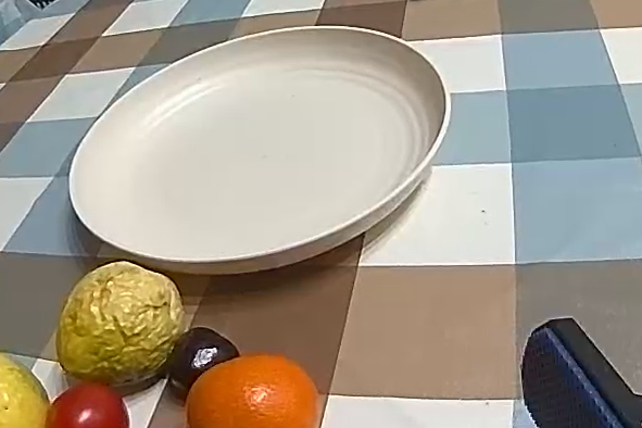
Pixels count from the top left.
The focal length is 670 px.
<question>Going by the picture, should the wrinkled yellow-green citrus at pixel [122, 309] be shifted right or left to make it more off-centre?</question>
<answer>Left</answer>
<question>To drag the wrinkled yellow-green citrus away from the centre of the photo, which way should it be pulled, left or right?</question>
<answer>Left</answer>
